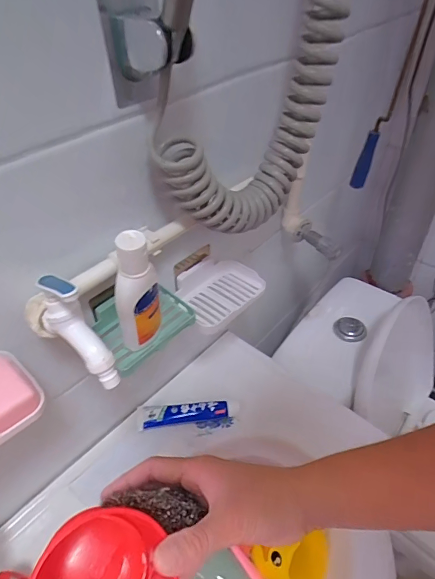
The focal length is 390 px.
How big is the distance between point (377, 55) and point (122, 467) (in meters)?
0.67

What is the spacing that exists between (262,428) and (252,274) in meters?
0.26

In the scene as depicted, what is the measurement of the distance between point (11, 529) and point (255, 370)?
44.4 cm

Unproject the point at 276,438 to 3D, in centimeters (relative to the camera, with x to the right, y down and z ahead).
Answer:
(9.8, 24.7, 65.1)

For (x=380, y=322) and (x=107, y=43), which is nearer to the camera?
(x=107, y=43)

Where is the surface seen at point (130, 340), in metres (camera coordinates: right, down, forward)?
(-0.102, 0.059, 0.461)

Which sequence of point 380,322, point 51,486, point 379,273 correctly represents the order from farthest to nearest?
point 379,273 → point 380,322 → point 51,486

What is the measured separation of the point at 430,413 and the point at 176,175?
967 millimetres

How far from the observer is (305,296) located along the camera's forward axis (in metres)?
1.09

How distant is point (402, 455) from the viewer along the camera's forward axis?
0.29m

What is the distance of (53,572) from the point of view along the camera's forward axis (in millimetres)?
287

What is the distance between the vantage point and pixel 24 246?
1.569 feet

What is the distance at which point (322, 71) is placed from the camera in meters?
0.53

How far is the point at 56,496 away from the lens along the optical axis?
580 millimetres

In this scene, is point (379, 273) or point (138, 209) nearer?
point (138, 209)

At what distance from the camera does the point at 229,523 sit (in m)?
0.25

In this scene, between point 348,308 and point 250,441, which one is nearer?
point 250,441

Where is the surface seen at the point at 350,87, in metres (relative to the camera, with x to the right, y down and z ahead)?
(0.194, -0.297, 0.575)

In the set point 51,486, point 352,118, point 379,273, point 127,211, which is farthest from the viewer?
point 379,273

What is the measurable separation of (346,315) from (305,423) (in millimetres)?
316

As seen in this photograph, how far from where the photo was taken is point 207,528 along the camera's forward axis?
240 mm

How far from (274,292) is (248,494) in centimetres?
81.1

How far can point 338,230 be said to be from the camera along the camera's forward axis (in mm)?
1242
